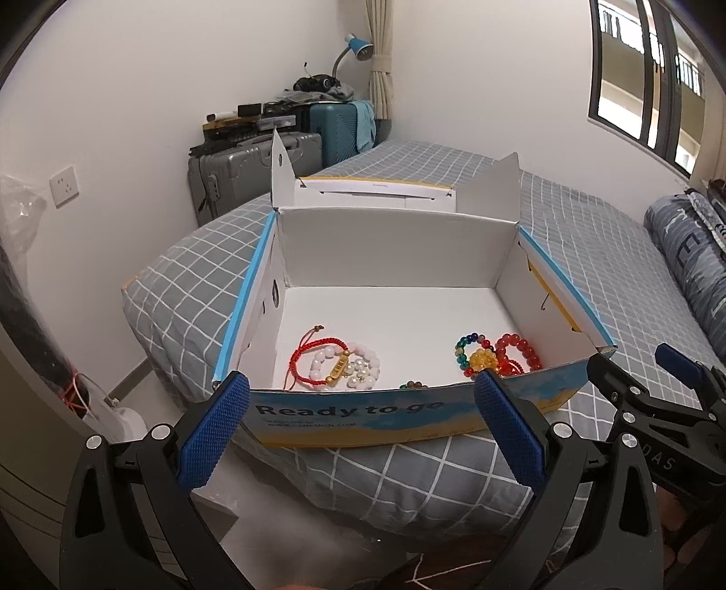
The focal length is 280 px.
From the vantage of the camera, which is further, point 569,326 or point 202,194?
point 202,194

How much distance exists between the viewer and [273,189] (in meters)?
0.314

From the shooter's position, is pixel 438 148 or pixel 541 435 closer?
pixel 541 435

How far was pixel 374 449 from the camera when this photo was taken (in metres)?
0.235

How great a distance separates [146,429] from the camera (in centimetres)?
63.8

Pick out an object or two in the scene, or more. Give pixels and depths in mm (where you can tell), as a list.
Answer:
- white bead bracelet (350,368)
- multicolour bead bracelet (468,347)
- red bead bracelet (520,352)
- red cord bracelet (303,352)
- open white cardboard box (390,254): 365 mm
- blue desk lamp (359,48)

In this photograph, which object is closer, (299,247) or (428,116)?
(299,247)

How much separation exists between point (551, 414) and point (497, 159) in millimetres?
1234

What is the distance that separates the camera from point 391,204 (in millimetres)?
549

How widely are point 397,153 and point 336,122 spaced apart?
0.983 ft

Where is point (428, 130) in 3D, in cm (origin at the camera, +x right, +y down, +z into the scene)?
(33.3, -83.1, 117.7)

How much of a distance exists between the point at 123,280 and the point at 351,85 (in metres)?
1.339

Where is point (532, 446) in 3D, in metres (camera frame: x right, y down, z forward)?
(0.049, 0.042, 0.061)

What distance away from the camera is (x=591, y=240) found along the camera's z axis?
0.700m

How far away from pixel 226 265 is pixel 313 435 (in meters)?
0.325

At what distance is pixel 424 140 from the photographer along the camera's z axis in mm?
1216

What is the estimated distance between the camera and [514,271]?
36.2 centimetres

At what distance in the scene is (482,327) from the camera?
0.351 m
